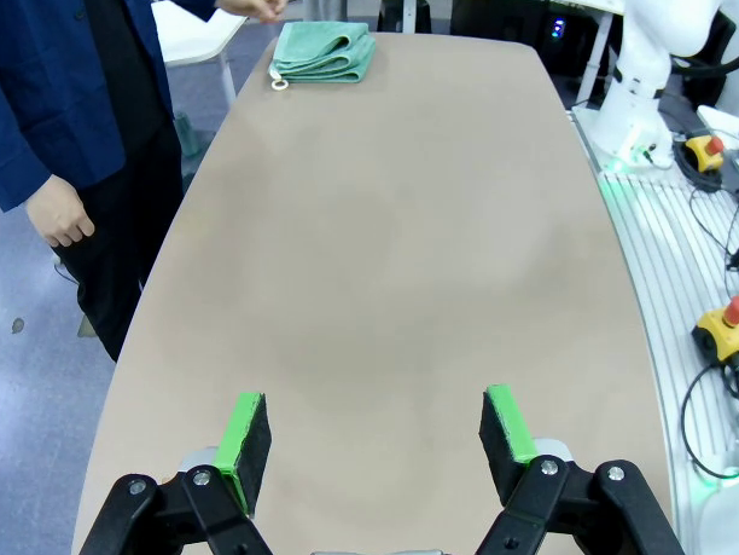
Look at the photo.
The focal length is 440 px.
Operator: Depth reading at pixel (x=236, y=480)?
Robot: 0.098 m.
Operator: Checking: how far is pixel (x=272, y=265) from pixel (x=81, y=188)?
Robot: 0.384 m.
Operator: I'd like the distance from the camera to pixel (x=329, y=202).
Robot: 0.564 m.
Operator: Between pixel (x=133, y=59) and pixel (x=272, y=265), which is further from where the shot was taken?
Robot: Pixel (x=133, y=59).
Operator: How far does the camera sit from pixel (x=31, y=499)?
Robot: 1.065 m.
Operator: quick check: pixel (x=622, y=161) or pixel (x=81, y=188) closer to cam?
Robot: Pixel (x=81, y=188).
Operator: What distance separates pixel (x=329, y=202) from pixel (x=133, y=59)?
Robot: 0.434 m.
